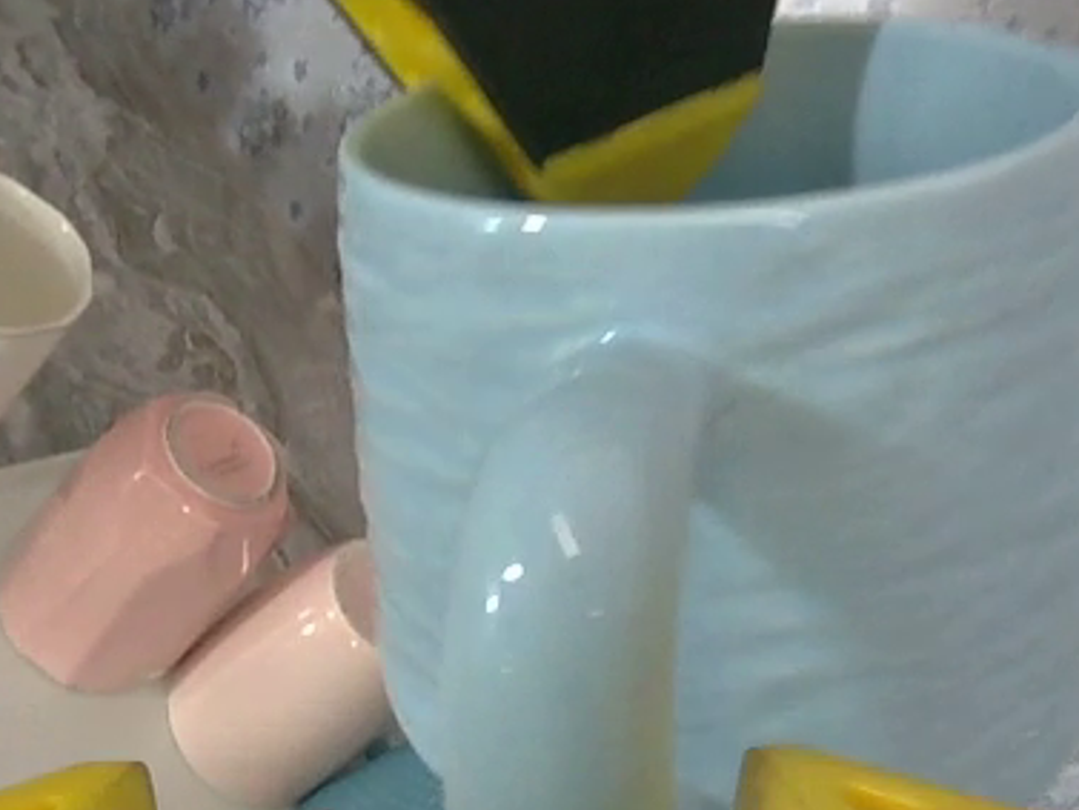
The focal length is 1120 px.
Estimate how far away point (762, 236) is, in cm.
9.8
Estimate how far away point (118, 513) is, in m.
0.39
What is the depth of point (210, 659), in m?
0.44
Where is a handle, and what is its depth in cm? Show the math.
Position in the image: (562, 642)
Endpoints: (438, 693), (672, 706)
Size in pixels = √((672 - 438)² + (706 - 693)²) = 234 px
True size ≈ 1.9 cm
Distance from the camera = focal length · true size / size in pixels = 1120 · 1.9 / 234 = 9.1 cm
